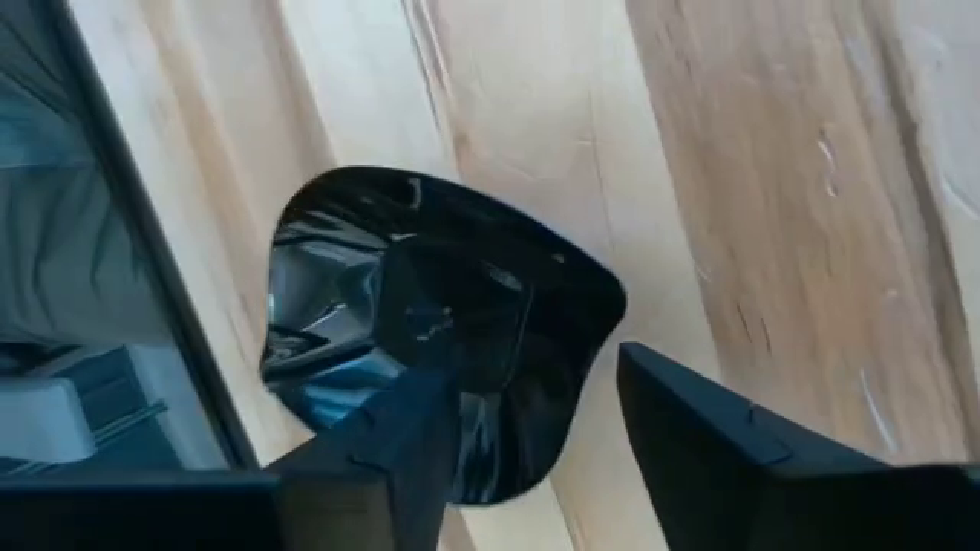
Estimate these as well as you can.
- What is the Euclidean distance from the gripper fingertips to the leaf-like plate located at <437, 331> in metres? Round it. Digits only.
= 0.03
